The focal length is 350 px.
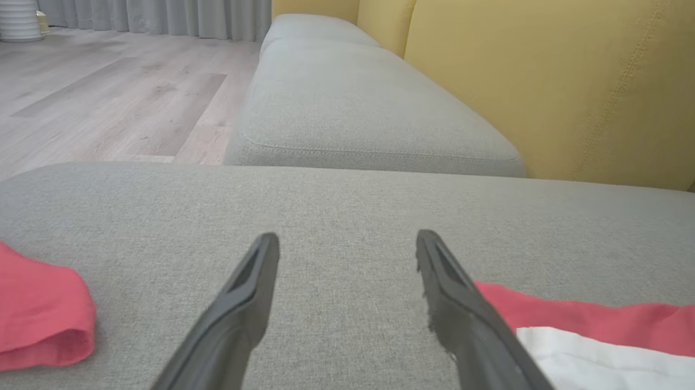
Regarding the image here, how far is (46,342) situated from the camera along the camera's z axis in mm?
175

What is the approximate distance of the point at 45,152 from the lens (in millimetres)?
1128

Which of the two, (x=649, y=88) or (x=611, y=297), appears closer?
(x=611, y=297)

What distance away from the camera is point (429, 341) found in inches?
8.47

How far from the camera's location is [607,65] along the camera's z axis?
567mm

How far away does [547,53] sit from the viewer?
2.278ft

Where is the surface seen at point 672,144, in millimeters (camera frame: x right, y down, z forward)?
(567, -90, 594)

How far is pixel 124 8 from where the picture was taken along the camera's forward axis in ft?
10.42

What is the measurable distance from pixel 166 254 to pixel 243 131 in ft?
1.28

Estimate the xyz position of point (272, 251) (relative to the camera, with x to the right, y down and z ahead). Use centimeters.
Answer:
(-2.1, 1.6, 9.7)

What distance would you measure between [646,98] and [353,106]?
0.49 metres

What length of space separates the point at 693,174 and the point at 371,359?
2.639 ft

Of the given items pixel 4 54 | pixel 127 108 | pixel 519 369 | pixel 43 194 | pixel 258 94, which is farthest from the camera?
pixel 4 54

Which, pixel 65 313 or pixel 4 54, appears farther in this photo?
pixel 4 54

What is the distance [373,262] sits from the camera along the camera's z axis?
0.27 m

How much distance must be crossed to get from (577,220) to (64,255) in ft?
1.55

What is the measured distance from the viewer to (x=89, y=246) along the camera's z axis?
26.1cm

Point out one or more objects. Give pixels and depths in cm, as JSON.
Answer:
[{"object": "wooden floor", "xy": [45, 97], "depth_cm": 155.8}, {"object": "grey sofa seat", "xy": [353, 104], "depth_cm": 69.8}, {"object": "yellow backrest", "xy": [587, 61], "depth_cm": 60.1}, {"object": "garment", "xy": [637, 360], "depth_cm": 18.8}]
